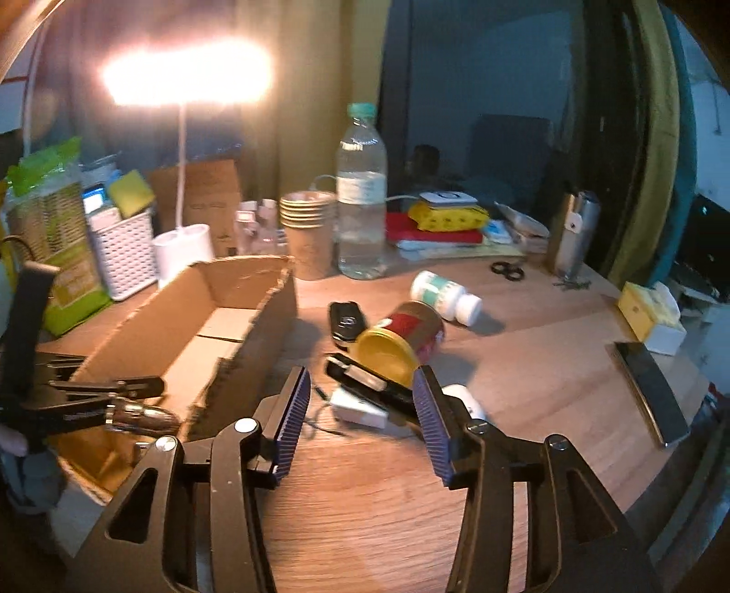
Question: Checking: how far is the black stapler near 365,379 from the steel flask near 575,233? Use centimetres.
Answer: Around 40.7 centimetres, point to point.

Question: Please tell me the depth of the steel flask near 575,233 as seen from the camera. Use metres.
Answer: Close to 0.344 metres.

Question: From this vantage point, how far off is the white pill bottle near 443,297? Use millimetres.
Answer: It's 293 millimetres away.

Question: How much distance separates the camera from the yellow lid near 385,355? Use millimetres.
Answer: About 216 millimetres.

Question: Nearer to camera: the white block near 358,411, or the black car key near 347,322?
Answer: The white block, it seems.

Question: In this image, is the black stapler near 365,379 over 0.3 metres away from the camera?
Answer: No.

